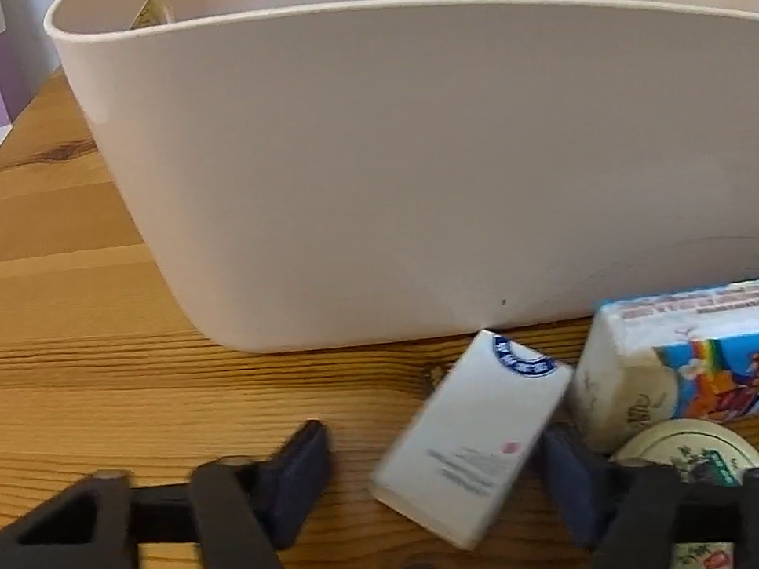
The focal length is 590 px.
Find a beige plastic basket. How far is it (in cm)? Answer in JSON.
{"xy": [516, 159], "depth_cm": 12.4}
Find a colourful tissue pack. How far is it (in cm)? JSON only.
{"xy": [704, 357], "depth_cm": 13.9}
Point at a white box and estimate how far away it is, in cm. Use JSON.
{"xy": [472, 450], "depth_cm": 14.5}
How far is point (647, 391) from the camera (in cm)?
14.3
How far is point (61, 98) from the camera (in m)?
0.310
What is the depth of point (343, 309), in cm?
16.2
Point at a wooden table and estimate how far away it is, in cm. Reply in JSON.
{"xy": [28, 286], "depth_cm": 20.5}
